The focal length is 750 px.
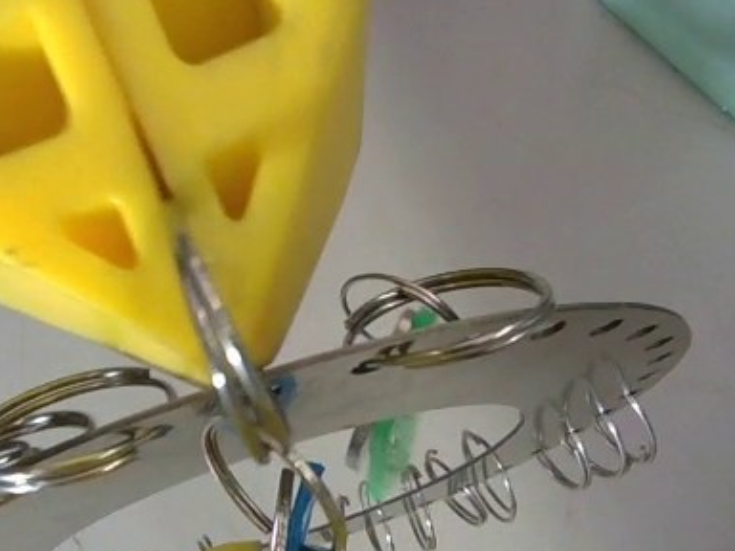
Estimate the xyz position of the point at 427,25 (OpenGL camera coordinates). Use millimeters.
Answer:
(32, 140, -439)

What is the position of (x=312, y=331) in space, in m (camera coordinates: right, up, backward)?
(-0.024, -0.024, -0.322)

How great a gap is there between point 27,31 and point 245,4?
0.02m

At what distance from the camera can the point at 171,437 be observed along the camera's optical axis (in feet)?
0.30

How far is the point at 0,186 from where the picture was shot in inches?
2.29

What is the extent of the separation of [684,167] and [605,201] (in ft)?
0.16

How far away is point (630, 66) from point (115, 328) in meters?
0.42

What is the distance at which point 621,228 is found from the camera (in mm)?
366

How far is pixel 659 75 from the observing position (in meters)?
0.43

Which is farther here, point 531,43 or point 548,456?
point 531,43

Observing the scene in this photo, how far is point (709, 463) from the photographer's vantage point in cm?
30.3

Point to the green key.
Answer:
(387, 442)

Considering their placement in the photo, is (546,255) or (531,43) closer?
(546,255)

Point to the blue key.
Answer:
(295, 542)

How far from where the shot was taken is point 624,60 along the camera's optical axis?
43.3cm

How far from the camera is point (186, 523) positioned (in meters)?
0.27

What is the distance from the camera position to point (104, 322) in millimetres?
63

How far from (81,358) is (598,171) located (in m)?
0.26

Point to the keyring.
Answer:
(490,341)
